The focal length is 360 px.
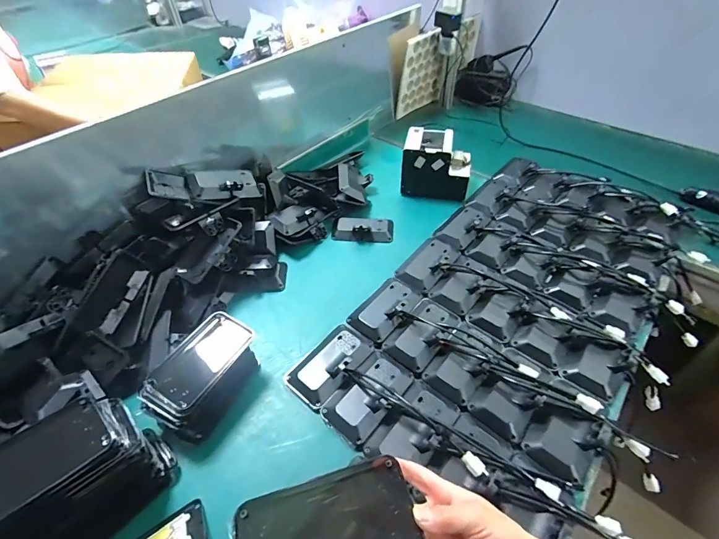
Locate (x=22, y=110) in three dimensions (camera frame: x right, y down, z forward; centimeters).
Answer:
(-80.7, -38.2, 87.0)

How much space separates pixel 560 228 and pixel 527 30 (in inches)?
30.87

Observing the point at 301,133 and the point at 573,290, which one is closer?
the point at 573,290

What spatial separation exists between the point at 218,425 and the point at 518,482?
476mm

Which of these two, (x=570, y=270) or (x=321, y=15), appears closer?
(x=570, y=270)

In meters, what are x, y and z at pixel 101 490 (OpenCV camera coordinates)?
(-0.412, 0.353, 0.579)

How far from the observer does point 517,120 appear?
141.5 cm

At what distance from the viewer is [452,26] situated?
1208mm

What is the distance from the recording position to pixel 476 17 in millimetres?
1394

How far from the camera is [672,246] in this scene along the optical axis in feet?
2.59

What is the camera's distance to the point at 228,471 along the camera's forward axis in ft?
1.87

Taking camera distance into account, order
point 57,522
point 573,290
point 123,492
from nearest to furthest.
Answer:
1. point 57,522
2. point 123,492
3. point 573,290

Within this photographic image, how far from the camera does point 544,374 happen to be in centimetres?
66.3

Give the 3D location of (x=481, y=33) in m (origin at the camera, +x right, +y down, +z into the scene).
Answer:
(0.478, -0.924, 1.422)

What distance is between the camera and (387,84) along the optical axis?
50.18 inches

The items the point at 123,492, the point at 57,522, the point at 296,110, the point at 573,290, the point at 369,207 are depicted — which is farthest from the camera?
the point at 296,110

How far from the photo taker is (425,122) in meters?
1.47

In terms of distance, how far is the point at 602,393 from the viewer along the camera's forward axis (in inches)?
24.71

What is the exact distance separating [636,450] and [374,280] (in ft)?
1.76

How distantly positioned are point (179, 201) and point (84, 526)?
57.6 cm

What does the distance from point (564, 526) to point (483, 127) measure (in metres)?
1.22

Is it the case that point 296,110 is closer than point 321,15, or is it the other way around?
point 296,110

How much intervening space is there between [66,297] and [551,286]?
36.26 inches
